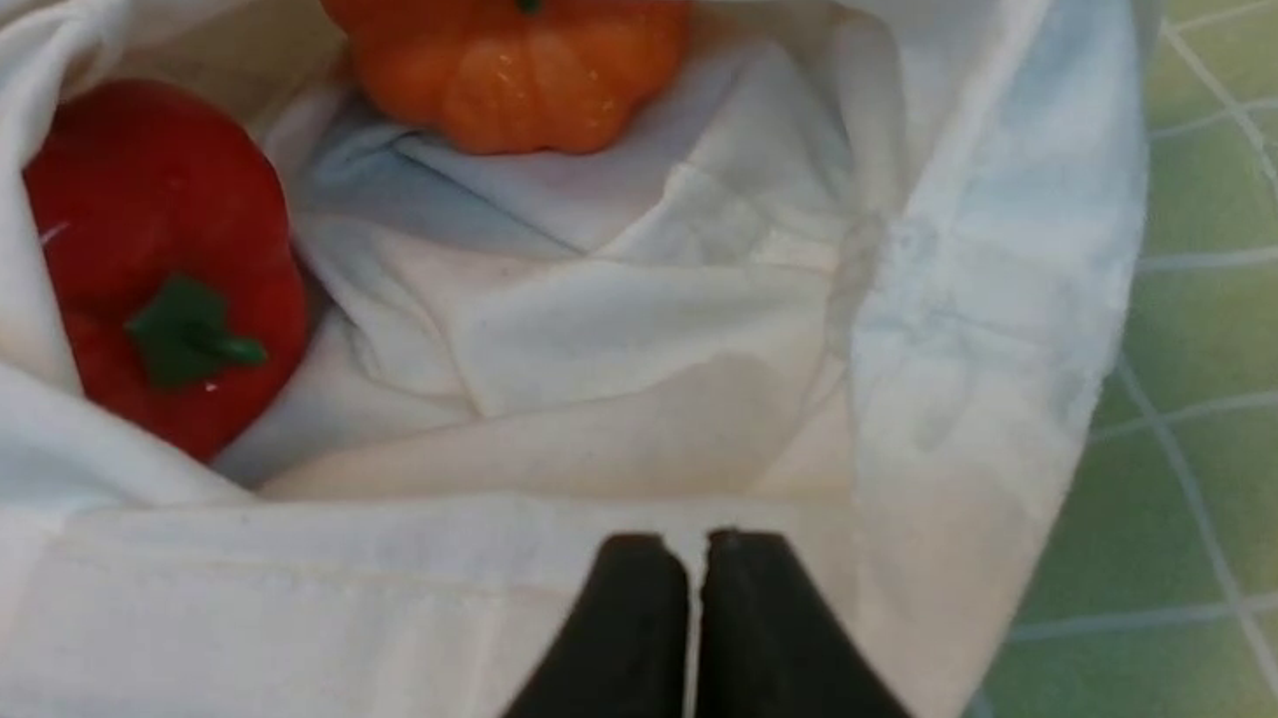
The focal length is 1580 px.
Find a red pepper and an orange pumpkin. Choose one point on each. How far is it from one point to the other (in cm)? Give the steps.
Red pepper: at (165, 255), depth ≈ 26.7 cm
Orange pumpkin: at (506, 67), depth ≈ 28.1 cm
Gap in the image plane ≈ 6.5 cm
Depth gap = 28.1 - 26.7 = 1.4 cm
Straight-line distance = √(gap in the image plane² + depth gap²) = √(6.5² + 1.4²) = 6.6 cm
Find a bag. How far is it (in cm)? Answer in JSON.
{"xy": [1002, 133], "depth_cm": 19.4}
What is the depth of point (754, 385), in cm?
29.0
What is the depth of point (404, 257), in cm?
30.8
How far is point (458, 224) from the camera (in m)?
0.318
